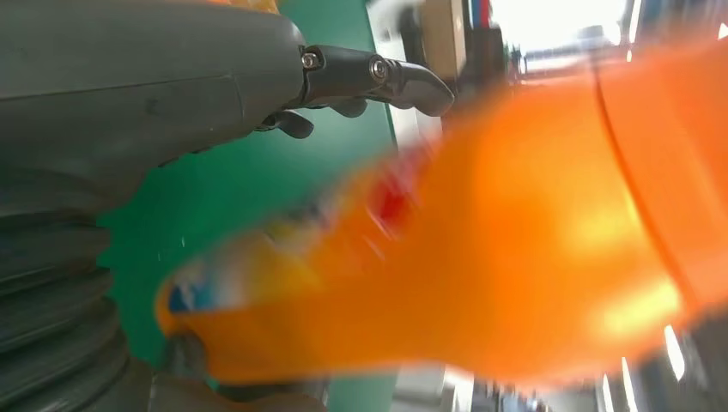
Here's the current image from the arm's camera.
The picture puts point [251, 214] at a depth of 41.1 cm.
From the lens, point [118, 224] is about 27.3 cm away.
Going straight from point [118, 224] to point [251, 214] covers 15.0 cm.
